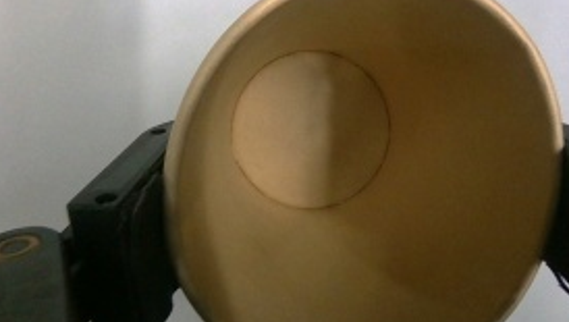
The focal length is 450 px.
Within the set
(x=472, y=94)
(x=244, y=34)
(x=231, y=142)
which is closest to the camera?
(x=244, y=34)

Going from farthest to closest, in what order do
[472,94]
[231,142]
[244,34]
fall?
[231,142] > [472,94] > [244,34]

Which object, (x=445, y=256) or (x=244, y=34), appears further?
(x=445, y=256)

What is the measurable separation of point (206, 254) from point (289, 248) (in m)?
0.036

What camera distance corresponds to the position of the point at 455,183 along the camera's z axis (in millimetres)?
97

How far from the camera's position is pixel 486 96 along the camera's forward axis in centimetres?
8.2

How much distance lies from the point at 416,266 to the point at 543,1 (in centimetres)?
12.1

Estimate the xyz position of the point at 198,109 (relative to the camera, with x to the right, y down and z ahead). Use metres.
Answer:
(-0.013, -0.008, 0.067)

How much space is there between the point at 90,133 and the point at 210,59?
0.336 feet

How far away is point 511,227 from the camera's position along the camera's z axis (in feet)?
0.258

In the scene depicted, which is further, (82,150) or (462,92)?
(82,150)

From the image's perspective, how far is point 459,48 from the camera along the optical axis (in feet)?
0.263

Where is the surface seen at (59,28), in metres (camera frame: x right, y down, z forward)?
(-0.070, -0.042, 0.145)

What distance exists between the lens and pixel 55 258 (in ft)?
0.207

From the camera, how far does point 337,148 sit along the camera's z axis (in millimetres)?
147

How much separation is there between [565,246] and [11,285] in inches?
3.20

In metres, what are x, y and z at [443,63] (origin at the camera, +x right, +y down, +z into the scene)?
(0.033, -0.020, 0.090)

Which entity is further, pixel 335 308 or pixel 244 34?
pixel 335 308

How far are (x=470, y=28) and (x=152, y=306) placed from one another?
68 millimetres

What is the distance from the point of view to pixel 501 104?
0.079 metres

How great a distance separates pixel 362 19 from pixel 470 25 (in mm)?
24

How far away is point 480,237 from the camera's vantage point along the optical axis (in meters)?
0.085

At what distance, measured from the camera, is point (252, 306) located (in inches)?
3.20
